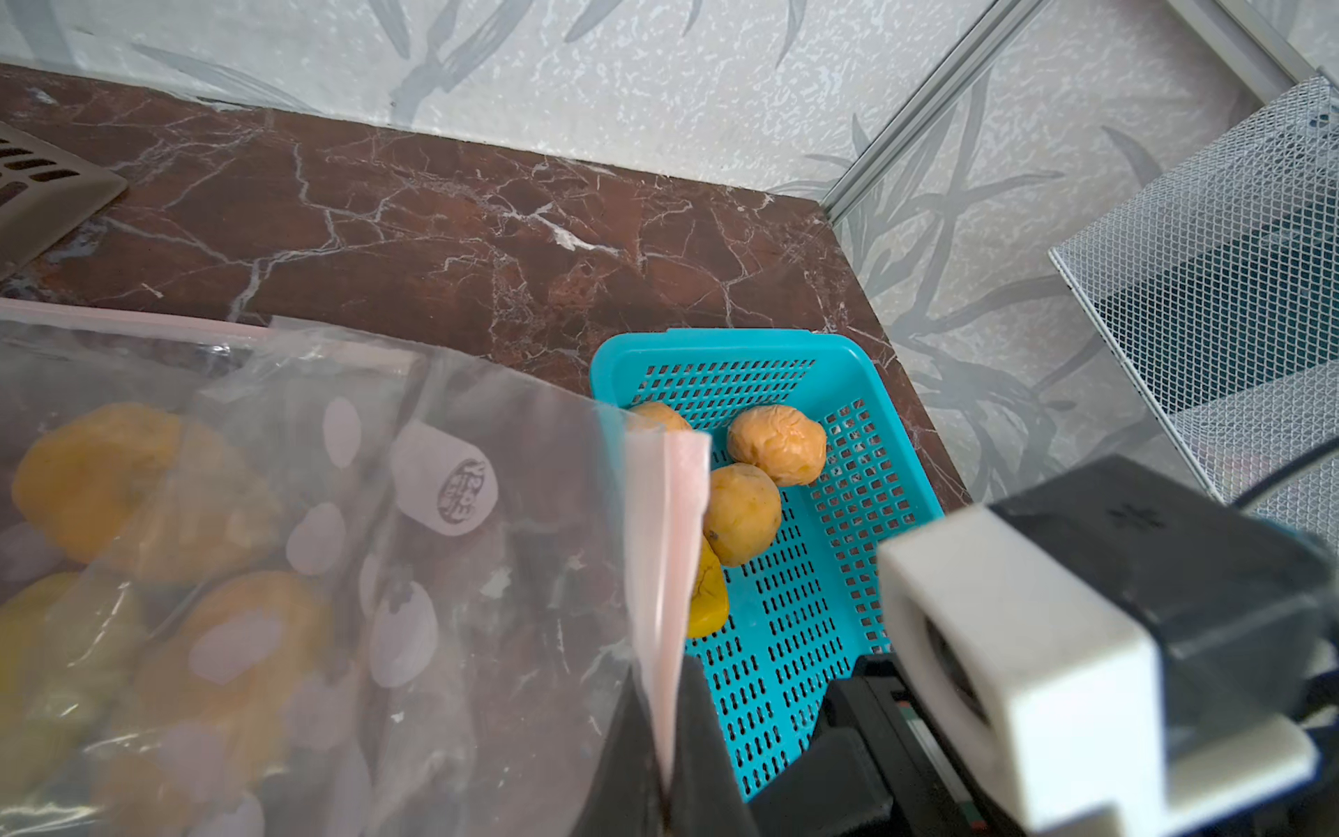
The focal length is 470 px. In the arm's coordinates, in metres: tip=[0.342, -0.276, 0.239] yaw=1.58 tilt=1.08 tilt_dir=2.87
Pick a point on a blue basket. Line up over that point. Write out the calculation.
Blue basket: at (806, 617)
Spot straight below the gripper: (484, 703)
Gap right in the picture ≈ 0.245 m
Gap up in the picture ≈ 0.060 m
Picture right, in the arm's axes = (cos(yaw), sin(yaw)) = (cos(1.58), sin(1.58)) = (-0.009, 1.000)
Picture up, in the arm's axes = (-sin(yaw), cos(yaw)) = (-1.000, -0.009)
Move = gap right × picture right + gap up × picture up = 0.245 × (-0.009, 1.000) + 0.060 × (-1.000, -0.009) = (-0.062, 0.244) m
Target = tip + move = (0.342, -0.276) + (-0.062, 0.244) = (0.280, -0.032) m
Distance to move = √((-0.062)² + 0.244²) = 0.252 m
Lined up before the move (within 0.02 m)? 0.252 ≥ 0.02, so no
